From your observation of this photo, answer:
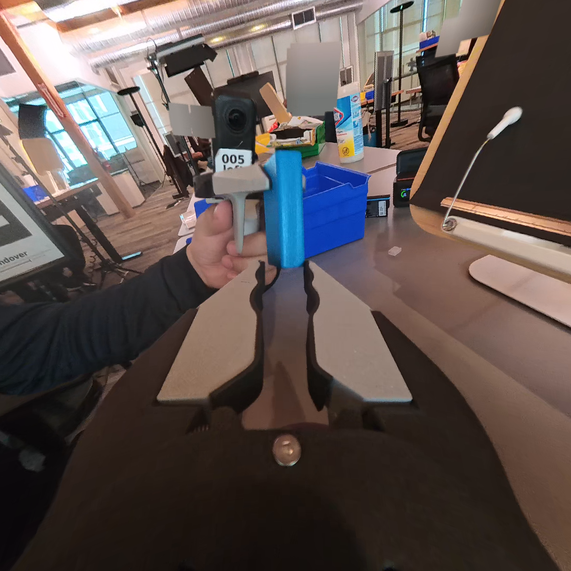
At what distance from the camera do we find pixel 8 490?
0.275 m

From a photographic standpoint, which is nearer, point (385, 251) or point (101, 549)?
point (101, 549)

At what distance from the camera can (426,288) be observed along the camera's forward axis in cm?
28.6

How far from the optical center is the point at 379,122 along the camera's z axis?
3.266 m

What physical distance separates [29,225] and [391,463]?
0.805 m

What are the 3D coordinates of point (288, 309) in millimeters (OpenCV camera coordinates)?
(4, 31, 317)

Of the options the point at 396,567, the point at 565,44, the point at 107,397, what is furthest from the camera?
the point at 565,44

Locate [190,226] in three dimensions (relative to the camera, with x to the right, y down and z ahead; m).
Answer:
(-0.281, -0.174, 0.709)

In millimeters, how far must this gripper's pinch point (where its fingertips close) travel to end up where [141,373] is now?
101

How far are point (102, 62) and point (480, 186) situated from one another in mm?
7528

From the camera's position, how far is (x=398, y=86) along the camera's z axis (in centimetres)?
484.6

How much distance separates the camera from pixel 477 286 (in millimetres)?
268

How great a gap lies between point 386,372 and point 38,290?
0.907 meters

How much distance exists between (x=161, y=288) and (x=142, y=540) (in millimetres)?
275

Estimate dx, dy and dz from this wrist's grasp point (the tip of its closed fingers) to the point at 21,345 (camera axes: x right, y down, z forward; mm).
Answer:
(-321, 87, 138)

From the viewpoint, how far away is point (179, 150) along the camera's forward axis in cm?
355.1

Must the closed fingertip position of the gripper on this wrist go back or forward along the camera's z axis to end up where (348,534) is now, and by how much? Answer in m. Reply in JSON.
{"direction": "back", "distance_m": 0.113}

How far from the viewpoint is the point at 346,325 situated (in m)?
0.087

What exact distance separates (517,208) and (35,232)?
0.849 meters

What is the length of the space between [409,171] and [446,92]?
221.3 cm

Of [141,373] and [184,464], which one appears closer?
[184,464]

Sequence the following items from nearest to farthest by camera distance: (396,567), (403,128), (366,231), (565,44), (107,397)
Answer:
(396,567), (107,397), (565,44), (366,231), (403,128)

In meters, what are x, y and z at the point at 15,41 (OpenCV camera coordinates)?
(-3.622, -3.267, 3.212)

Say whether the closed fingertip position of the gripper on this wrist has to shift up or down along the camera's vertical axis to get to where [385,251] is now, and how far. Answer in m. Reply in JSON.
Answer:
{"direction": "up", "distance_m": 0.038}

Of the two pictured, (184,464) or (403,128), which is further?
(403,128)

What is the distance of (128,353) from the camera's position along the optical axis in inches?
12.06

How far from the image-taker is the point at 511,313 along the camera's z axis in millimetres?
231
